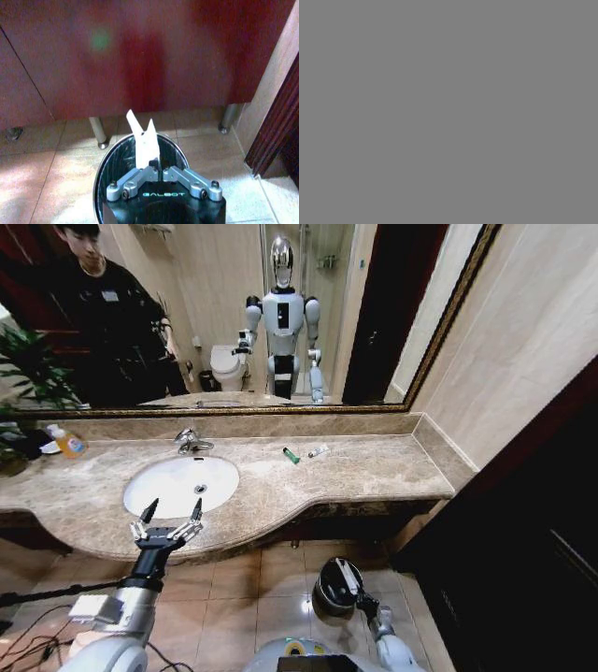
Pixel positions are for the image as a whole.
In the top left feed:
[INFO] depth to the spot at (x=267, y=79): 20.2 in
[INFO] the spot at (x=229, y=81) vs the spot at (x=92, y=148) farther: the spot at (x=92, y=148)
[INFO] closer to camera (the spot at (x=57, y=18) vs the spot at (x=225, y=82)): the spot at (x=57, y=18)
